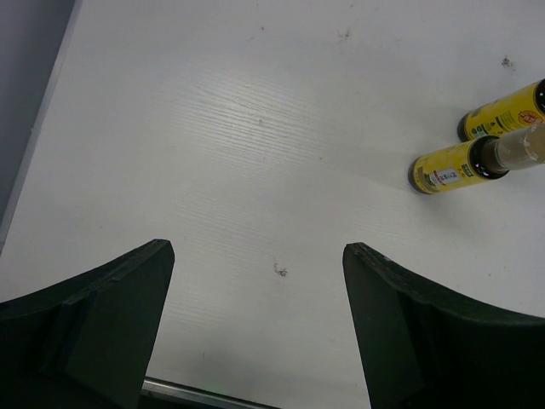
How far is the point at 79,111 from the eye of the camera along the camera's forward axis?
1.134 ft

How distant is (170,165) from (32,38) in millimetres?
196

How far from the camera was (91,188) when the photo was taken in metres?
0.34

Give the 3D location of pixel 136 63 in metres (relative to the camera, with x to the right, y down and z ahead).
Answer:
(-0.141, -0.156, 0.352)

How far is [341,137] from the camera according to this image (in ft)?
1.19

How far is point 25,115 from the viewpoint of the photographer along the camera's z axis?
1.124 feet

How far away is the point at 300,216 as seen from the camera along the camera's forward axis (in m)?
0.35

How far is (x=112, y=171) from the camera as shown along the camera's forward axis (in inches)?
13.55

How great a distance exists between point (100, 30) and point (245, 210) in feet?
0.81

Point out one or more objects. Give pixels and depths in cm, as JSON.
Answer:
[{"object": "bench", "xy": [213, 128], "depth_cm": 35.3}]

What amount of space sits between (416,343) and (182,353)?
0.31 metres

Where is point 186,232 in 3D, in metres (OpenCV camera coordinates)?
(-0.085, 0.023, 0.346)

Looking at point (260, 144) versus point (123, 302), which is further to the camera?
point (260, 144)

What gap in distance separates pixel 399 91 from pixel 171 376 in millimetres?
391

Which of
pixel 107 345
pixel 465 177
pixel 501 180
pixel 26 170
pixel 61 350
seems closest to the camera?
pixel 61 350

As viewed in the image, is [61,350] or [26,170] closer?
[61,350]

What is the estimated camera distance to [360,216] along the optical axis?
359mm

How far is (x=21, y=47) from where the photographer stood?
338mm
